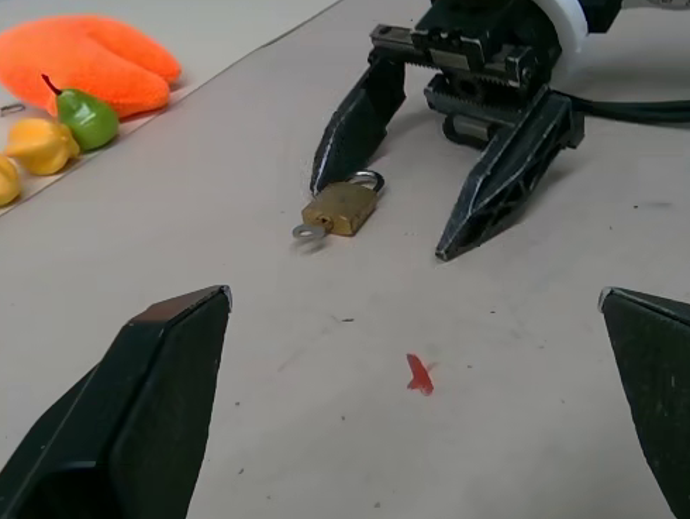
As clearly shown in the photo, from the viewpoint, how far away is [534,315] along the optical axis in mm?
177

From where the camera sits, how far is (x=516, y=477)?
13.2 cm

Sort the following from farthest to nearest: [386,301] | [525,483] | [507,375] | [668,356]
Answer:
1. [386,301]
2. [507,375]
3. [525,483]
4. [668,356]

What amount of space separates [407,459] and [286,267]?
95mm

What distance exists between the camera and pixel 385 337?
179 millimetres

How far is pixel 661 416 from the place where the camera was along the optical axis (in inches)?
3.17

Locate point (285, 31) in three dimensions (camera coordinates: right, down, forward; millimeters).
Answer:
(-47, -182, 449)

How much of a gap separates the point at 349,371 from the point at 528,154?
4.13 inches

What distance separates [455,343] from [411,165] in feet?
0.373

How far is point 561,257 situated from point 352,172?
0.340 ft

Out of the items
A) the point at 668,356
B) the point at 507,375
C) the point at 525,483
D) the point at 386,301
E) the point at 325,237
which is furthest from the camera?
the point at 325,237

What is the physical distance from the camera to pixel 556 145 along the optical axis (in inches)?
8.47

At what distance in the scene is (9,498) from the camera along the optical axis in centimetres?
5.6

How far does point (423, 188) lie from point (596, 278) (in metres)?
0.087

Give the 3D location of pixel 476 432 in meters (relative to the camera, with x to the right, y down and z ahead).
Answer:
(0.035, 0.046, 0.145)

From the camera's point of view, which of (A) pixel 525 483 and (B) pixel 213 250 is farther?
(B) pixel 213 250

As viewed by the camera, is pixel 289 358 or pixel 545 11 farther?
pixel 545 11

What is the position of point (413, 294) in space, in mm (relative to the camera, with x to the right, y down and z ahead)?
(24, 12, 194)

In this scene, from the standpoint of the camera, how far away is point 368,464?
0.468 feet

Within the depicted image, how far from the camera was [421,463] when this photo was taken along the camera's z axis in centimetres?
14.0

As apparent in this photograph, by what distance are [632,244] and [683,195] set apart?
1.54 inches

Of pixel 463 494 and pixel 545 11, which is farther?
pixel 545 11

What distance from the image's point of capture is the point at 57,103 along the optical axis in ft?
1.032
